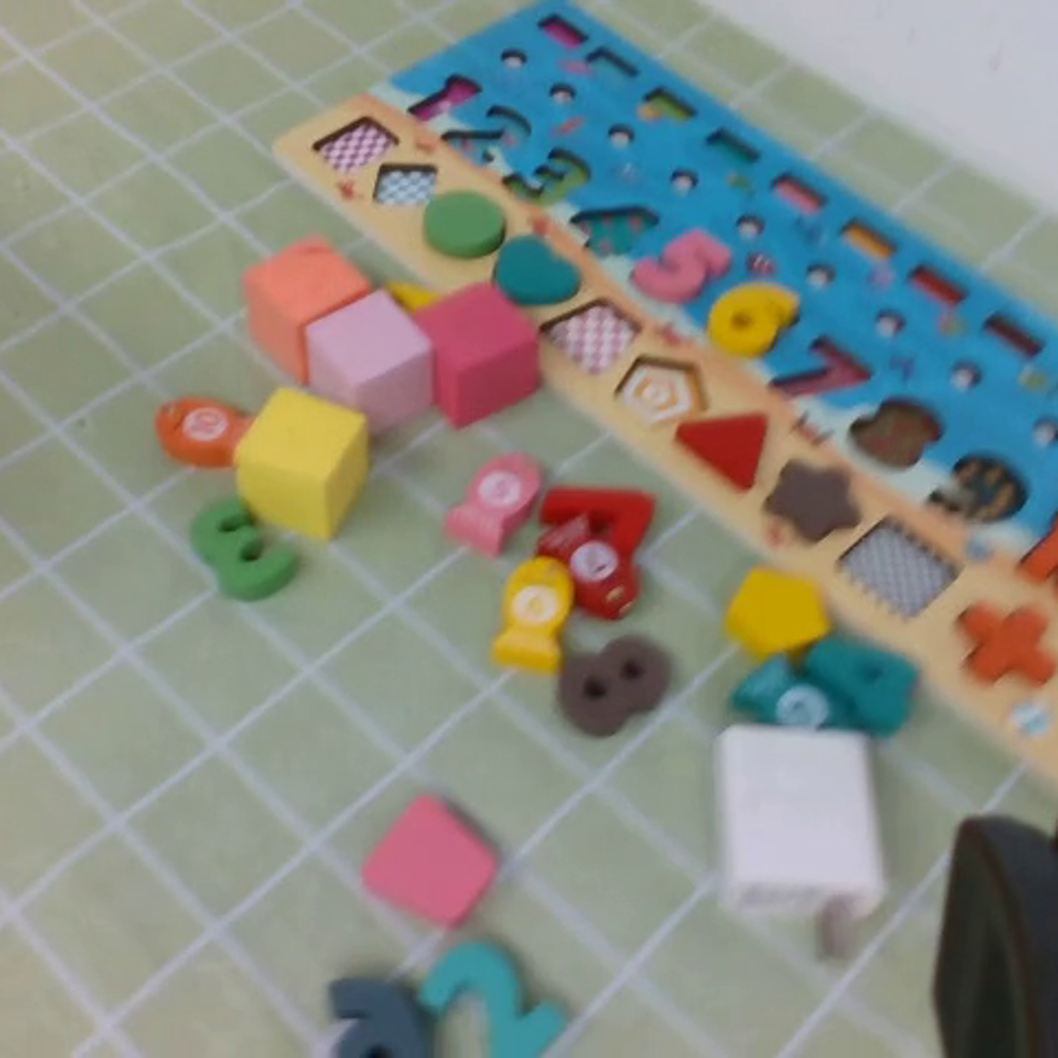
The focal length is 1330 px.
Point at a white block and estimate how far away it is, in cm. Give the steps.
Position in the image: (799, 823)
Endpoints: (801, 730), (801, 913)
Size in pixels = 913 - 730 = 183 px
True size ≈ 5.6 cm
Distance = focal length · true size / size in pixels = 1330 · 5.6 / 183 = 40.7 cm
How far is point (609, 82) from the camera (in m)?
0.63
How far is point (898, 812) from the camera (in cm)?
43.9
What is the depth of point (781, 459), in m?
0.51
